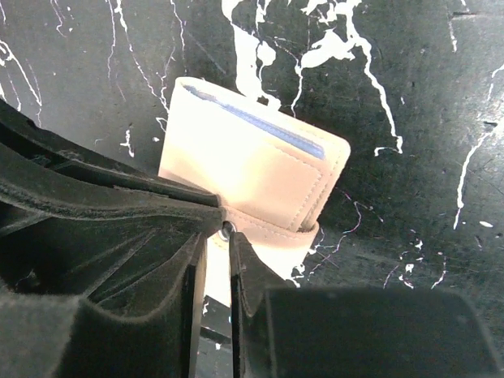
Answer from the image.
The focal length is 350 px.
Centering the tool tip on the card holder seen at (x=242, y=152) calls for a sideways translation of 0.5 inches to the right.
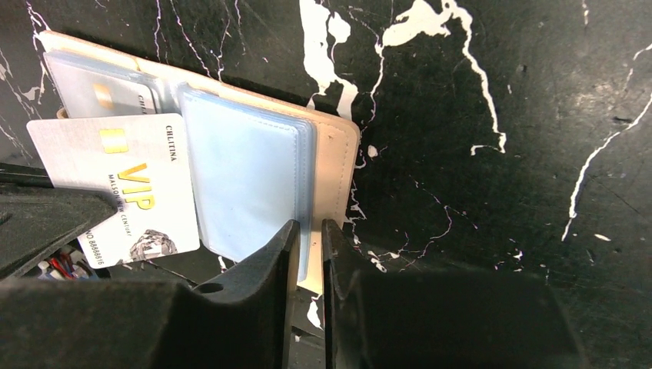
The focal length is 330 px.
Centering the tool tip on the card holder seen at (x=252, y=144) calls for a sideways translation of 0.8 inches to the left.
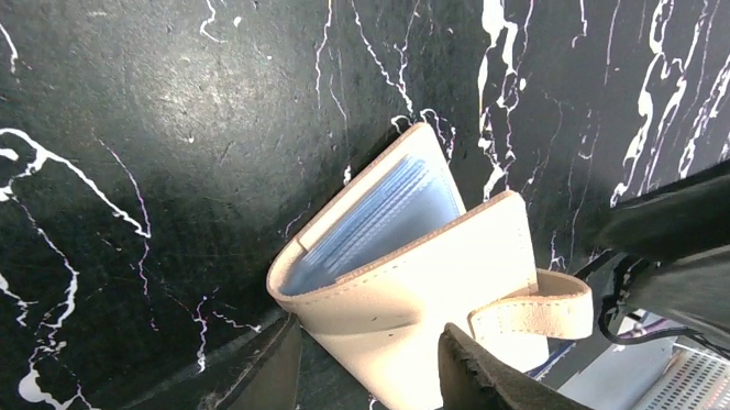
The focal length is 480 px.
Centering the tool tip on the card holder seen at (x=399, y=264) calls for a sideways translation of 0.4 inches to the right.
